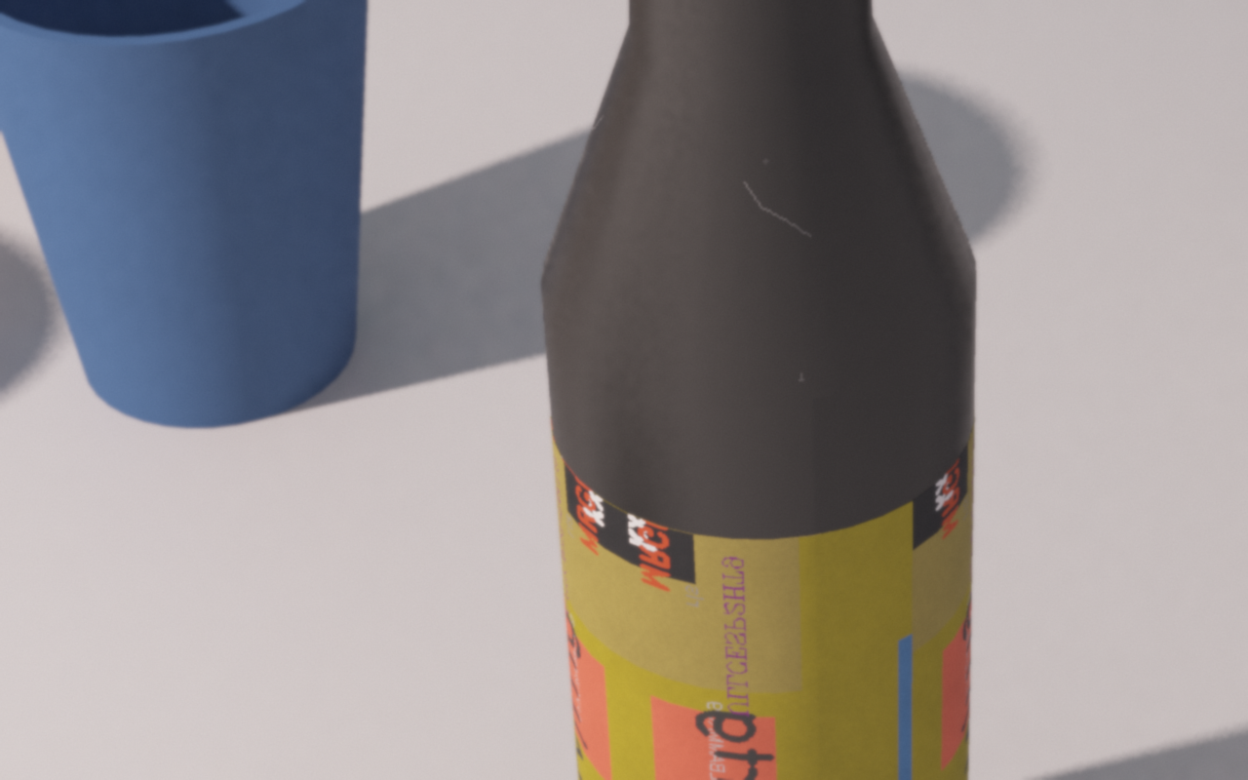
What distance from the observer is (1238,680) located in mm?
585

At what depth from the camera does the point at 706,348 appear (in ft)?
1.397

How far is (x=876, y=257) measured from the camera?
42.6 cm

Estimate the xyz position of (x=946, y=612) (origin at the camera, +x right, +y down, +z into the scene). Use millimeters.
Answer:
(46, 32, 465)

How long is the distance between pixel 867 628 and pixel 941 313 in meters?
0.047

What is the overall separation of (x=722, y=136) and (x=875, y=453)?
50mm

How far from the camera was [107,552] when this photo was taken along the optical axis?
630 millimetres

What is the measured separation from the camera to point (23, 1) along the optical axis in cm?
65.3

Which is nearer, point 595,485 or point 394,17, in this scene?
point 595,485

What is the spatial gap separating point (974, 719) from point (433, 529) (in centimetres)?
11.5

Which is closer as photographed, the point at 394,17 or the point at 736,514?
the point at 736,514

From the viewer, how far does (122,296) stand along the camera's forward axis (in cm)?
63.9

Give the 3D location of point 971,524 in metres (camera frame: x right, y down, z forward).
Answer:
(0.050, 0.019, 0.469)

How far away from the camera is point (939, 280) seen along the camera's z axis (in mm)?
435

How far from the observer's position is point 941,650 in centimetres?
46.8

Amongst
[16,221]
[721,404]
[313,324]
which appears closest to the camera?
[721,404]

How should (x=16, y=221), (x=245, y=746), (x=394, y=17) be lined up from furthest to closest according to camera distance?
(x=394, y=17), (x=16, y=221), (x=245, y=746)

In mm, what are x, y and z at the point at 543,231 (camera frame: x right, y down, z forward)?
(-18, -34, 714)

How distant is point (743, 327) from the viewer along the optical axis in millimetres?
424

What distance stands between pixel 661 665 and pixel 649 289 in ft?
0.199

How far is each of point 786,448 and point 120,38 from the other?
0.213 meters

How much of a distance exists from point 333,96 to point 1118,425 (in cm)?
16.7
